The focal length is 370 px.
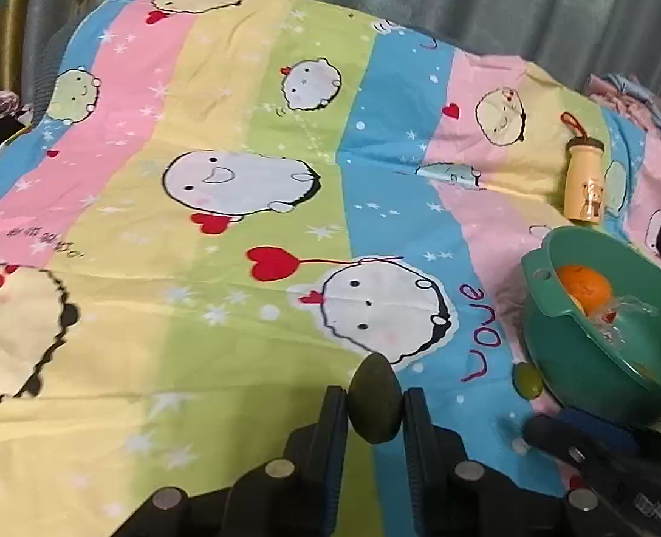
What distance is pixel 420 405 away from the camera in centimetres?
10.2

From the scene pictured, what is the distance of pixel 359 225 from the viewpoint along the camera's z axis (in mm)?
349

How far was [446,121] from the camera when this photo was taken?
1.557ft

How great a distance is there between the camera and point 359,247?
32.1 cm

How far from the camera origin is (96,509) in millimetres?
123

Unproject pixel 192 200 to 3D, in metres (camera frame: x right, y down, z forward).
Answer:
(-0.130, -0.065, 0.331)

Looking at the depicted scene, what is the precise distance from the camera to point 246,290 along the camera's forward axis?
25.6 cm

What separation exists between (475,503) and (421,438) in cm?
2.5

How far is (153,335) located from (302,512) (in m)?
0.177

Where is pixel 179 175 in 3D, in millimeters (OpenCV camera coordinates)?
(-159, -98, 361)

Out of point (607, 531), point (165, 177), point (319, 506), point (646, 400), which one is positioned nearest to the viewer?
point (607, 531)

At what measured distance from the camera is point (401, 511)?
0.154 meters

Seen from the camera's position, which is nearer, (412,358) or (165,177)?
(412,358)

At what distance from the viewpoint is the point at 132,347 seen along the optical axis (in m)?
0.200

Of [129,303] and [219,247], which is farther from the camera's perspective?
[219,247]

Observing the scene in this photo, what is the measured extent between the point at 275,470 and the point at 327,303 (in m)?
0.186

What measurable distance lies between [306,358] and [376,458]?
74mm

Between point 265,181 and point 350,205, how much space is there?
93 mm

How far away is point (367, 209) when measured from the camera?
378 millimetres

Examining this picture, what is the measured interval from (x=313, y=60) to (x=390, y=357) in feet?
1.294

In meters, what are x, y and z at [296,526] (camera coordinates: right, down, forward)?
(-0.009, 0.052, 0.063)

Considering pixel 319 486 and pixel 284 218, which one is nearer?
pixel 319 486

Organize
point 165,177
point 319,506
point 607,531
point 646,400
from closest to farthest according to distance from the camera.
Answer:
point 607,531 → point 319,506 → point 646,400 → point 165,177
